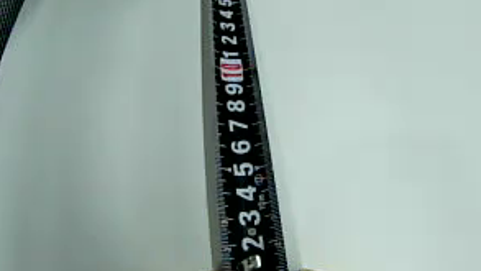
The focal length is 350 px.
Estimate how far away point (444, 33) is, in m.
0.19
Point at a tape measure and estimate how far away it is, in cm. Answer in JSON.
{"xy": [251, 257], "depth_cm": 12.1}
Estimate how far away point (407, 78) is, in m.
0.17
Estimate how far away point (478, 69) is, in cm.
17.6
